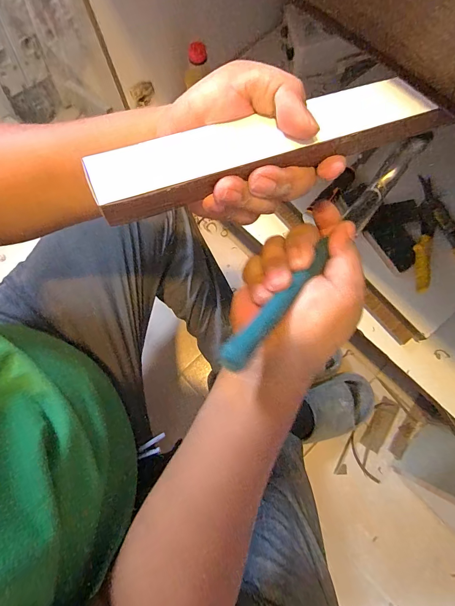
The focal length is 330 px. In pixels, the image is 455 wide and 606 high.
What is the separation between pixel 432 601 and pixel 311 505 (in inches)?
15.07

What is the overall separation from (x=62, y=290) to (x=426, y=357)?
601 mm

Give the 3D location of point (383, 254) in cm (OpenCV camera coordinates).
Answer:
(27.2, -8.4, 56.6)

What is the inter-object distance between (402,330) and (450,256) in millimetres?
155

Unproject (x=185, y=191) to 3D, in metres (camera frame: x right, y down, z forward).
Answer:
(-0.024, -0.064, 0.187)

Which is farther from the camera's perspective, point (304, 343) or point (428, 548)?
point (428, 548)

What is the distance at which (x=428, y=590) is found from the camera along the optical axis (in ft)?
2.097

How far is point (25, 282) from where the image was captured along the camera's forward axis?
43.0 centimetres

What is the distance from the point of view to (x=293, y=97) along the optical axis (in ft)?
0.603

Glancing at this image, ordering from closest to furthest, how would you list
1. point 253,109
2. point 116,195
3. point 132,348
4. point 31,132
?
point 116,195, point 253,109, point 31,132, point 132,348

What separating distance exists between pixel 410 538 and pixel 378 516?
0.069m

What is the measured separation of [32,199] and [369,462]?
0.744 m

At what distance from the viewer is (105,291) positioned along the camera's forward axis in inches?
17.20

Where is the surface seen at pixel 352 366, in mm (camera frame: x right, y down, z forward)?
(278, 141, 727)

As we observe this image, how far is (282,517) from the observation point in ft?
1.545

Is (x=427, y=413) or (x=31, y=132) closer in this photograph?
(x=31, y=132)

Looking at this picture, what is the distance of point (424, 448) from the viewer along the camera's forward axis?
0.657 metres

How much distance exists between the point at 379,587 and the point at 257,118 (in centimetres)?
86.5

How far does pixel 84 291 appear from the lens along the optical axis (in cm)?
43.1

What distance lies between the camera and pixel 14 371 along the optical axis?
25.2 centimetres

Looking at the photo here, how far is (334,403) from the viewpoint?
62.7cm

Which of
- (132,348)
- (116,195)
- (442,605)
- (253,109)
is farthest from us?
(442,605)

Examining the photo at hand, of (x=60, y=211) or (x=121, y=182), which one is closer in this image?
(x=121, y=182)
